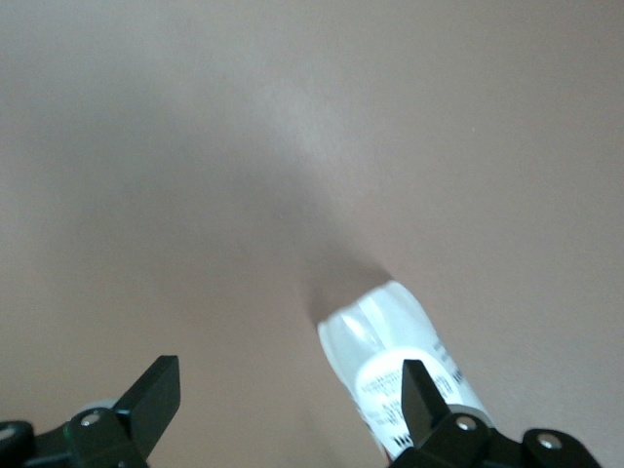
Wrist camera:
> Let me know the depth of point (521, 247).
Maybe 289 millimeters.
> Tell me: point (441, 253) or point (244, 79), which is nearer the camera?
Should be point (441, 253).
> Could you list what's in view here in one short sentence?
I can see two black gripper fingers with screws, a whitish item with a printed round label, and a plain beige-grey surface.
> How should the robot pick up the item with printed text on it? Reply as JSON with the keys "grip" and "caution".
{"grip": "close the jaws gently around its sides", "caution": "avoid squeezing hard, as it may be soft or crushable"}
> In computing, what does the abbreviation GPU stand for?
Graphics processing unit
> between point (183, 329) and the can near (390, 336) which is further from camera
Point (183, 329) is farther.
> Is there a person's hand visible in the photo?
No, none visible.
